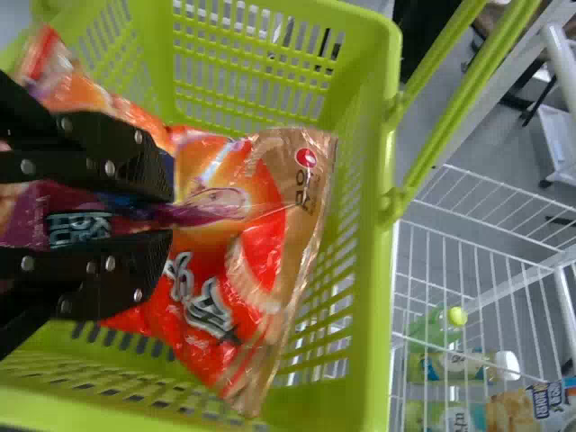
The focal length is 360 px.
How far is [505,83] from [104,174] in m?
0.336

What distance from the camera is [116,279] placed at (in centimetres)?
13.7

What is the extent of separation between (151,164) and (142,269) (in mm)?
47

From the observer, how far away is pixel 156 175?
161 millimetres

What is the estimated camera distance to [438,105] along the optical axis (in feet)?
5.742

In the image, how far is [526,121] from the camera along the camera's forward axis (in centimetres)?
182.9

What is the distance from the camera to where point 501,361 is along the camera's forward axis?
1.670ft

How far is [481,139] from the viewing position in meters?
1.689

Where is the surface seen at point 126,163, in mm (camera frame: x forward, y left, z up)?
(141, 66, 20)

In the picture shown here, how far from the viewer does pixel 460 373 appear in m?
0.556

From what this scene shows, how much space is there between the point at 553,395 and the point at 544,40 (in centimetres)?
30.7

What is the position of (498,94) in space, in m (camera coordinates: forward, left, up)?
(0.327, -0.191, 0.111)

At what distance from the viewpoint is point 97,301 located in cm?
12.9

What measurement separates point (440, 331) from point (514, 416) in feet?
0.739

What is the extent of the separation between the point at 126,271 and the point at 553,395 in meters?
0.380

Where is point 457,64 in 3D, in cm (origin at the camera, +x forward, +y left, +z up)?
(196.4, -92.4, 83.8)

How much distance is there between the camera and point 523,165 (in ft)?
5.483

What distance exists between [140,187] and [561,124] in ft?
7.395
